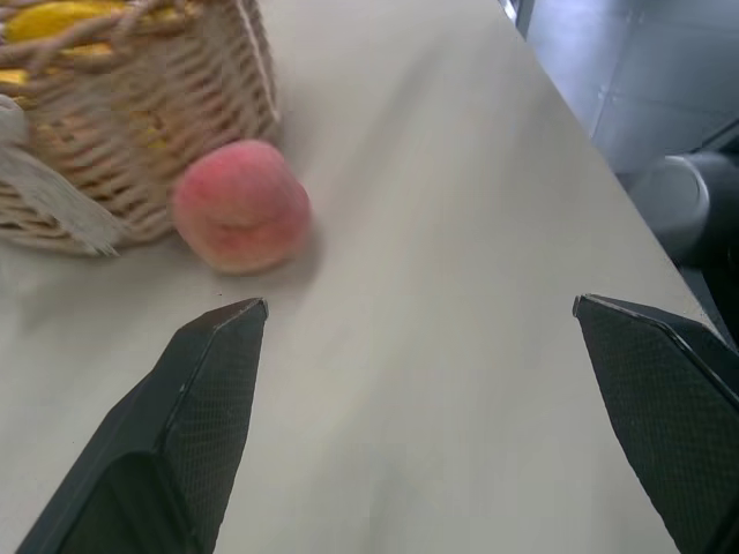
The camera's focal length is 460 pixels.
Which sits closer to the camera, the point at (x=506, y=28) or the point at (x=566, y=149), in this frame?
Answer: the point at (x=566, y=149)
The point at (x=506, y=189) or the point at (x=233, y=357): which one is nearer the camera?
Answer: the point at (x=233, y=357)
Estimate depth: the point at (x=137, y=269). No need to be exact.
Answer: 236mm
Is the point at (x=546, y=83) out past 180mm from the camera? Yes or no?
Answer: yes
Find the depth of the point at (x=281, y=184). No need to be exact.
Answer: 201mm
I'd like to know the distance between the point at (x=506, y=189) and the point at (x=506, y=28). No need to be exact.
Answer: 182mm
